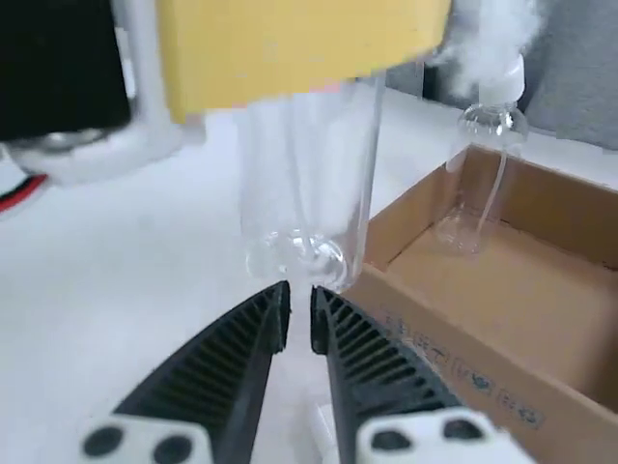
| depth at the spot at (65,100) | 7.7 centimeters. |
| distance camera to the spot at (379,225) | 27.3 centimeters. |
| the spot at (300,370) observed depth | 23.7 centimeters. |
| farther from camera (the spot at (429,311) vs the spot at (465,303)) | The spot at (465,303). |
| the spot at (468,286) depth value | 28.6 centimeters. |
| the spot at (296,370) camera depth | 23.7 centimeters. |
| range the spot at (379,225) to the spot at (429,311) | 7.8 centimeters. |
